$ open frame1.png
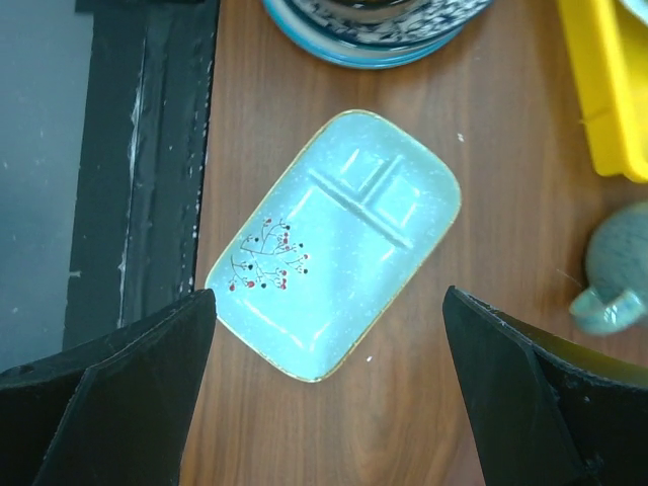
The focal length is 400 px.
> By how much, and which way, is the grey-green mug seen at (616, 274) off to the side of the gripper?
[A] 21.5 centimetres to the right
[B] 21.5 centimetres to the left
A
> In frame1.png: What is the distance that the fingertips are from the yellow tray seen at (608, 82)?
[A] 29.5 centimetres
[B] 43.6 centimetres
A
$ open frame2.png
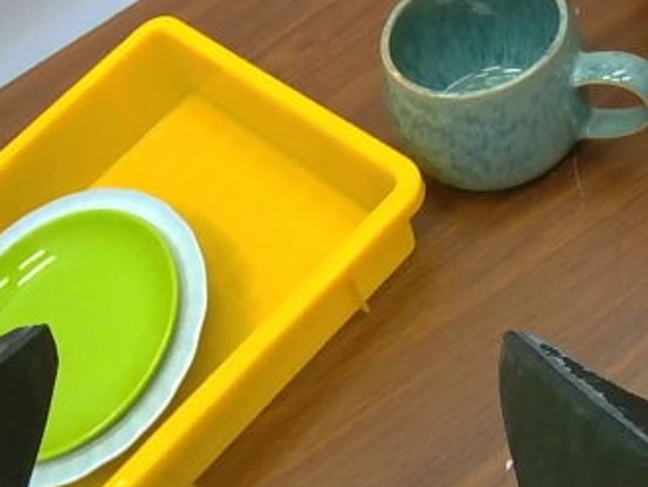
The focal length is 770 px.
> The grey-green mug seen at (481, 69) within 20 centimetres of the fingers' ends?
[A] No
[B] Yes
A
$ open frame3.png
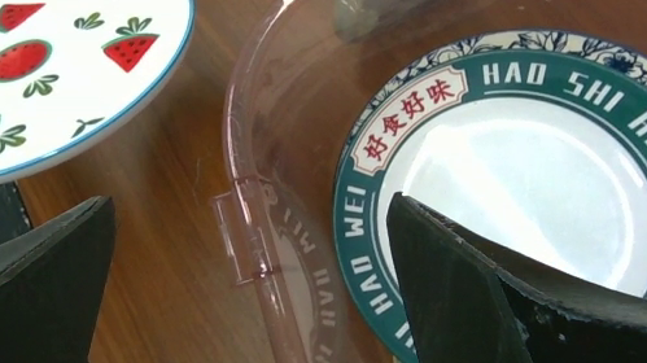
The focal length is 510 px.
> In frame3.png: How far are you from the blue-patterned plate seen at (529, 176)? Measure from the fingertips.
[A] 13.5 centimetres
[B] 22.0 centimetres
B
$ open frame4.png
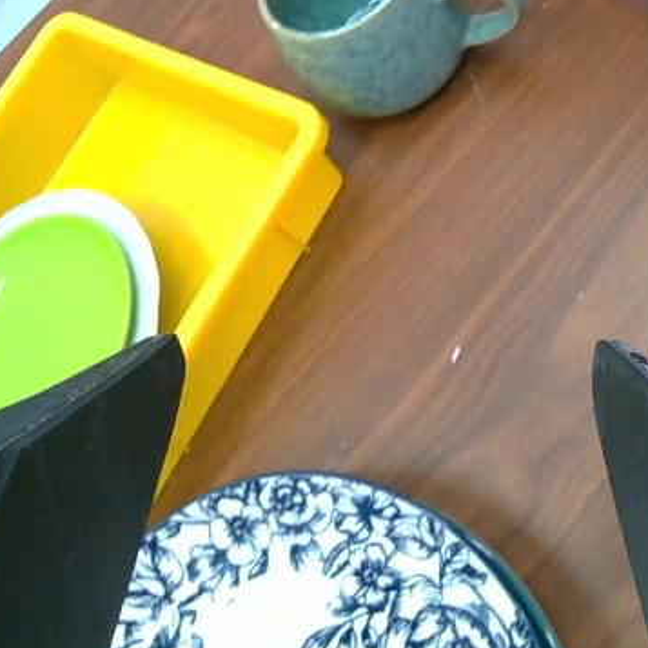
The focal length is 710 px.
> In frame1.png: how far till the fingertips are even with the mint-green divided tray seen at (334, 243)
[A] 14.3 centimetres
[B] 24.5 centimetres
A
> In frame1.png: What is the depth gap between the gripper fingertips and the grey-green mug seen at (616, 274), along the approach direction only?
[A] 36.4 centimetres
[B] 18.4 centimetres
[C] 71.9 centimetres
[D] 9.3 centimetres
D
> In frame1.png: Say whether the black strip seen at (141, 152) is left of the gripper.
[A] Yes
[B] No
A
